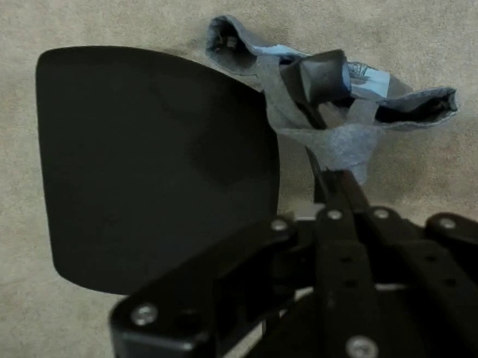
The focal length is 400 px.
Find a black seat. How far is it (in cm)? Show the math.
Location: (153, 166)
Opposite edges: (42, 175), (279, 157)
Size in the image = √((279 - 42)² + (175 - 157)²) = 238 px
Real size ≈ 42.5 cm
Depth = focal length × real size / size in the image = 400 × 42.5 / 238 = 71.4 cm
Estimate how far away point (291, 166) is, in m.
1.14
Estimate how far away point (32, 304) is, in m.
1.41
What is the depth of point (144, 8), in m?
1.10
